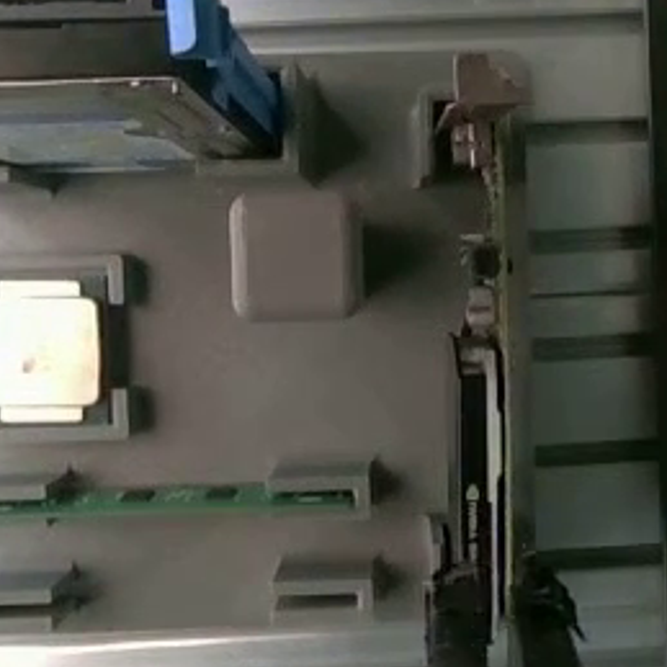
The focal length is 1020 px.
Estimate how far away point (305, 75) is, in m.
0.355
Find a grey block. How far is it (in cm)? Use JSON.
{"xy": [294, 238], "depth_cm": 22.9}
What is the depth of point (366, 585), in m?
0.349
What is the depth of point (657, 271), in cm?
36.3
